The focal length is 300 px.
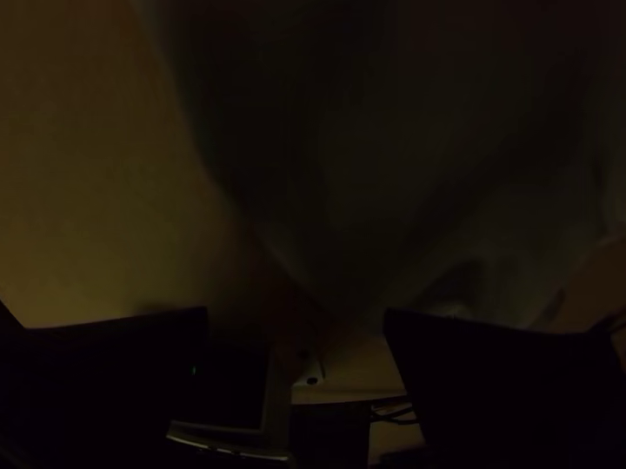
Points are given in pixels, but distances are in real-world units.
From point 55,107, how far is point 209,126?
7.2cm

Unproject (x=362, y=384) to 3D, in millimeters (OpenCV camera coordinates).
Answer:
(38, 111, 202)

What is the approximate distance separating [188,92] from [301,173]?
4.7 cm

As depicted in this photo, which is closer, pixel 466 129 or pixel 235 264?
pixel 466 129

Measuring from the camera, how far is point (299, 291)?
139 millimetres

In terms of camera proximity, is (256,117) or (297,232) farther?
(297,232)

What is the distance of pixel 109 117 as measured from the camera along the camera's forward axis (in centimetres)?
8.5

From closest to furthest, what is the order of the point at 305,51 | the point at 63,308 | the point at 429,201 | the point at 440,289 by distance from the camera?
the point at 305,51 → the point at 429,201 → the point at 440,289 → the point at 63,308

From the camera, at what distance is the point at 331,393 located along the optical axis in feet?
0.694

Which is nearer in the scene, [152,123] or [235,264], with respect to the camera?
[152,123]

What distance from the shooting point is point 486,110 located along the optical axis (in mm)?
82

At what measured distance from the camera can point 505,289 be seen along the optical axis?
0.127 metres

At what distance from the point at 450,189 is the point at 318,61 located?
0.210 ft

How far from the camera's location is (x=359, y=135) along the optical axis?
0.299 feet

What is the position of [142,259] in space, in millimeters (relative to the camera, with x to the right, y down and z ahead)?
(-82, 12, 128)

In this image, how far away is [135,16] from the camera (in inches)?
2.52

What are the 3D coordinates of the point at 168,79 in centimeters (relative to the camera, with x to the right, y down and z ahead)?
(-4.6, -5.1, 8.0)

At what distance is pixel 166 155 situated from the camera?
96 mm

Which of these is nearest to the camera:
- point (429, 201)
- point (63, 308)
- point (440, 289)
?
point (429, 201)

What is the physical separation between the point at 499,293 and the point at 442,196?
6.8 centimetres

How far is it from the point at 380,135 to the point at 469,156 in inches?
1.33

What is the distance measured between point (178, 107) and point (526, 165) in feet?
0.420

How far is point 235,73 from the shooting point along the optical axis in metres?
0.079
